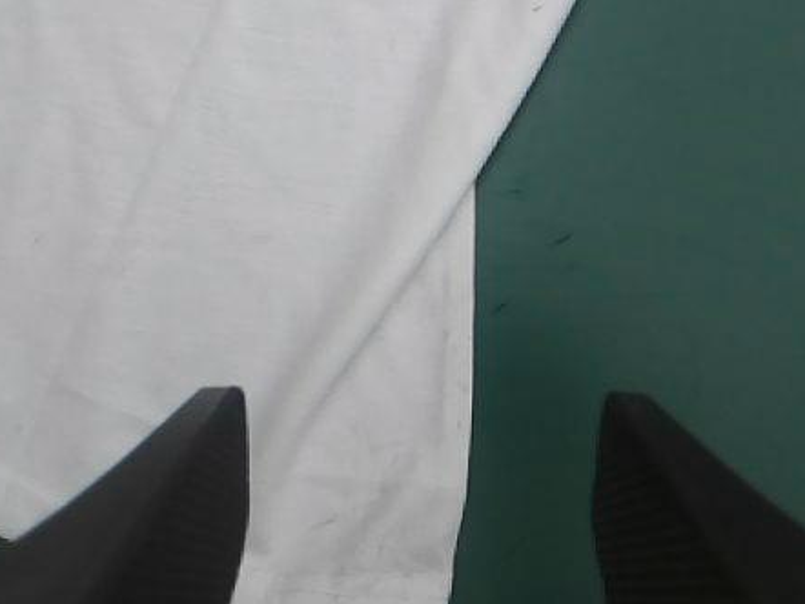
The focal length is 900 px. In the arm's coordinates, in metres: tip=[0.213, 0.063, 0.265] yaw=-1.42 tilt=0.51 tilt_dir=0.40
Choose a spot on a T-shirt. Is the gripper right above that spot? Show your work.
T-shirt: at (361, 553)
Where the gripper would land: (485, 384)
Error right in the picture ≈ -0.041 m
Error up in the picture ≈ -0.056 m
Picture right, in the arm's axes = (cos(yaw), sin(yaw)) = (cos(-1.42), sin(-1.42)) = (0.150, -0.989)
Picture up, in the arm's axes = (-sin(yaw), cos(yaw)) = (0.989, 0.150)
Move = error right × picture right + error up × picture up = -0.041 × (0.150, -0.989) + (-0.056) × (0.989, 0.150) = (-0.062, 0.032) m
Goal = tip + move = (0.213, 0.063) + (-0.062, 0.032) = (0.151, 0.095) m
Length of the move = √((-0.062)² + 0.032²) = 0.070 m
Lined up (within 0.02 m)? 0.070 ≥ 0.02, so no
